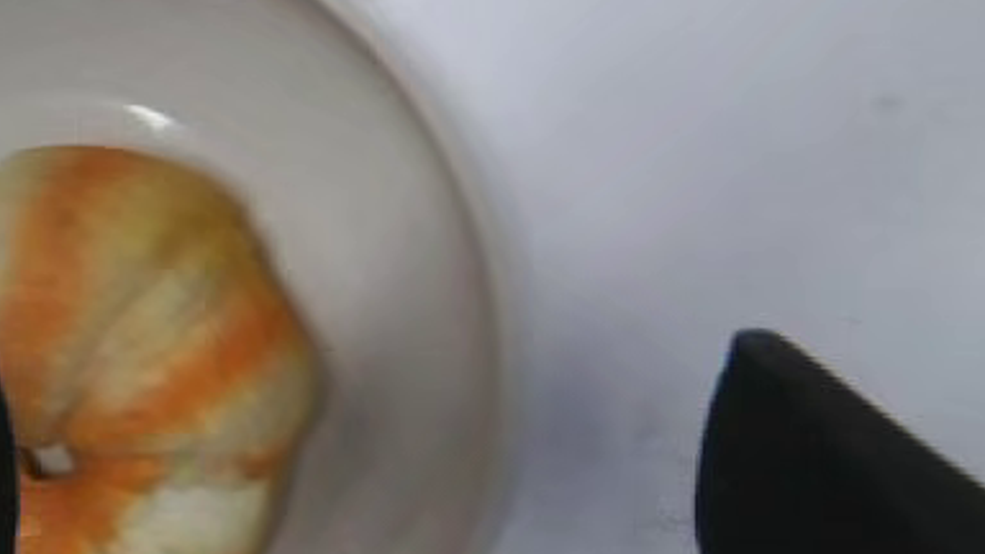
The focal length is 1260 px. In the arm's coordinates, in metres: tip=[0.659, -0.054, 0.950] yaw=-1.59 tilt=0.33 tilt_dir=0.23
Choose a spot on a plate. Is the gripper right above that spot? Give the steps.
Plate: at (396, 203)
Spot straight below the gripper: (411, 219)
Gap right in the image ≈ -0.003 m
Gap up in the image ≈ 0.004 m
Image right, in the arm's axes = (cos(yaw), sin(yaw)) = (cos(-1.59), sin(-1.59)) = (-0.019, -1.000)
Image up, in the arm's axes = (-sin(yaw), cos(yaw)) = (1.000, -0.019)
Move = gap right × image right + gap up × image up = -0.003 × (-0.019, -1.000) + 0.004 × (1.000, -0.019) = (0.004, 0.003) m
Target = tip + move = (0.659, -0.054) + (0.004, 0.003) = (0.663, -0.051) m
Length of the move = √(0.004² + 0.003²) = 0.005 m
Lined up (within 0.02 m)? 0.005 < 0.02, so yes
